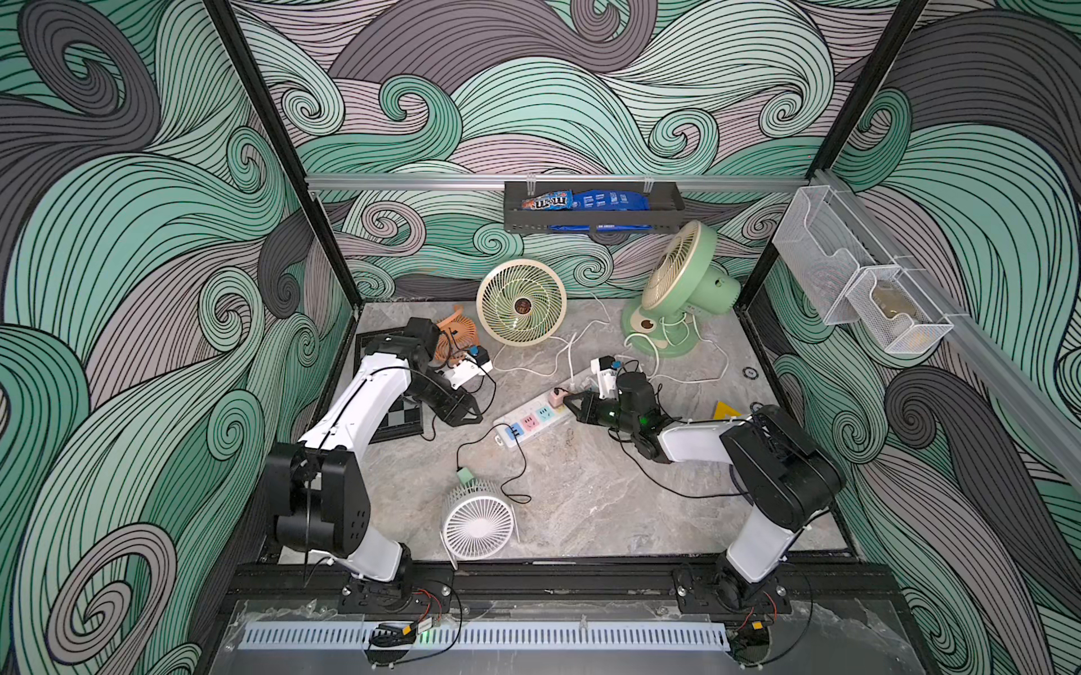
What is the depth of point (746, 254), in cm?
115.1
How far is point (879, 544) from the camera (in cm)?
79.8
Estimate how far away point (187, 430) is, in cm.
66.6
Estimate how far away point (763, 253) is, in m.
1.139
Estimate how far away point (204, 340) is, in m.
0.701
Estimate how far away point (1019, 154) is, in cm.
56.8
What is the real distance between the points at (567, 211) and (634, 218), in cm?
15.1
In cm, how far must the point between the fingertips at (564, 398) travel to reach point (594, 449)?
13.7
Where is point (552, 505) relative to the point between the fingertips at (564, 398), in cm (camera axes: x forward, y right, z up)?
-6.9, -3.0, -21.2
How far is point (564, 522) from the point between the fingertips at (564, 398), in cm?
25.5
